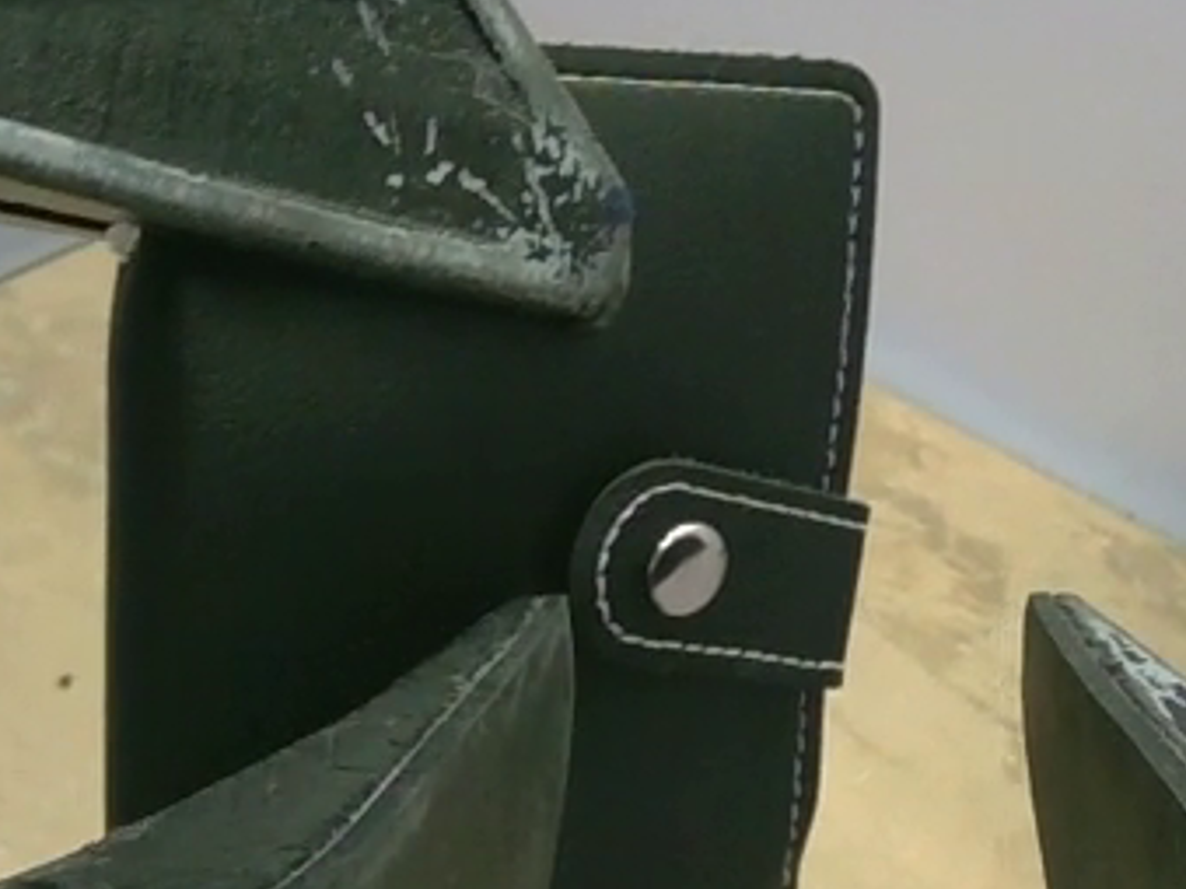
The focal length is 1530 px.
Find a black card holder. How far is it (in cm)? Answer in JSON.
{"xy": [404, 456], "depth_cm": 13.8}
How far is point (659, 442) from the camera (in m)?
0.154
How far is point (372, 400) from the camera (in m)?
0.136
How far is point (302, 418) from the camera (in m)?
0.132
